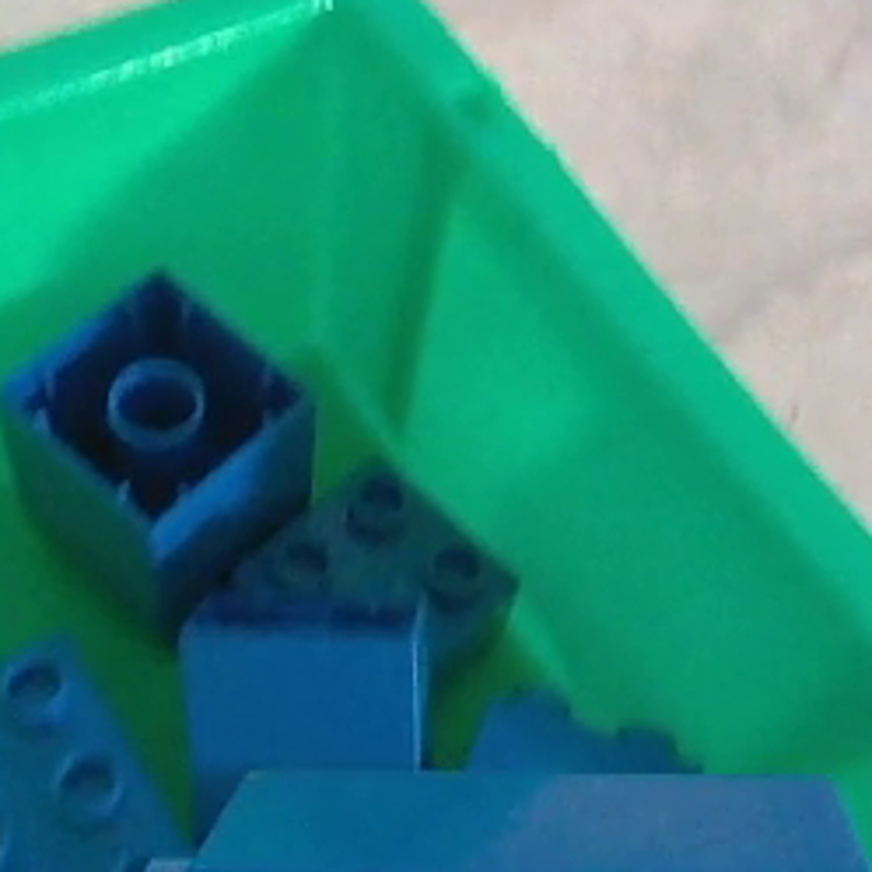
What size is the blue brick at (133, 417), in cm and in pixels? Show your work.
True size ≈ 4.0 cm
Opposite edges: (63, 340), (255, 549)
Apparent size = √((255 − 63)² + (549 − 340)²) = 284 px
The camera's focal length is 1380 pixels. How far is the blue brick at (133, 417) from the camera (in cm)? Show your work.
Distance from the camera = focal length × true size ÷ apparent size = 1380 × 4.0 ÷ 284 = 19.4 cm
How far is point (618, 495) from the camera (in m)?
0.182
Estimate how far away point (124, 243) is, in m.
0.195
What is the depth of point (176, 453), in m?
0.189
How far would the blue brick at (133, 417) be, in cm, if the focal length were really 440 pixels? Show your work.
Distance from the camera = focal length × true size ÷ apparent size = 440 × 4.0 ÷ 284 = 6.2 cm
